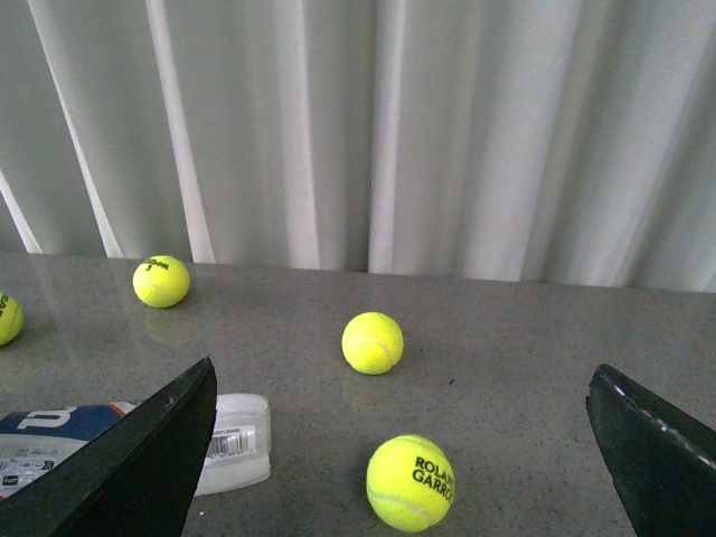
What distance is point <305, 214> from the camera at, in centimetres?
Approximately 65.1 centimetres.
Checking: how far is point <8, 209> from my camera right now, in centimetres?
69.1 centimetres or so.
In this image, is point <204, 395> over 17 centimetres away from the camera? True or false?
false
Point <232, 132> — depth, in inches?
Looks like 24.1 inches.
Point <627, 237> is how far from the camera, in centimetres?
That's 63.8 centimetres.
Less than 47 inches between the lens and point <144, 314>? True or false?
true
